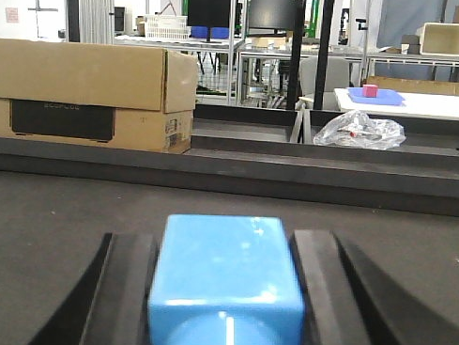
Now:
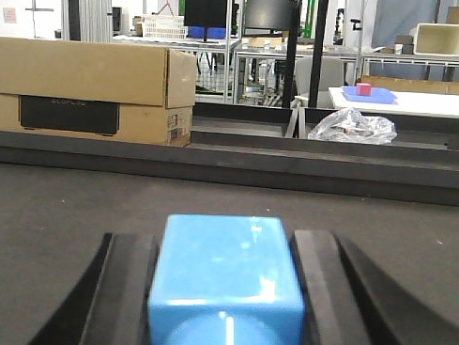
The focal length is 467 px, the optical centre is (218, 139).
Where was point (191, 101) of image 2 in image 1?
[192, 105]
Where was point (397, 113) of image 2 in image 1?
[405, 115]
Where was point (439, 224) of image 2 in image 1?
[455, 238]
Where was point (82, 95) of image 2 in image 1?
[76, 99]
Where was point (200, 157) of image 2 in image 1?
[200, 165]
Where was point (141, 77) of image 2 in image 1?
[138, 80]
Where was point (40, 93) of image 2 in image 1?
[33, 97]
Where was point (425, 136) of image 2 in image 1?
[435, 140]
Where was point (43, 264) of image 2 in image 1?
[28, 284]
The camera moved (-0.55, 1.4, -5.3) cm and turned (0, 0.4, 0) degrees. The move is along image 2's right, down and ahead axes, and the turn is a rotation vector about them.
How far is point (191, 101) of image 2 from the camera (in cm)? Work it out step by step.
In image 1: (192, 105)
Lens distortion: small
Corrected for the turn = (192, 105) rotated by (0, -0.4, 0) degrees = (189, 105)
Parallax in y = 105 - 101 = 4 px, too small to triangulate
Depth by eye ≈ 115.8 cm
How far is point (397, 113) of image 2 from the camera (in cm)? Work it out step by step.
In image 1: (405, 115)
Lens distortion: small
Corrected for the turn = (405, 115) rotated by (0, -0.4, 0) degrees = (401, 115)
Parallax in x = 401 - 397 = 4 px, too small to triangulate
Depth by eye ≈ 190.2 cm
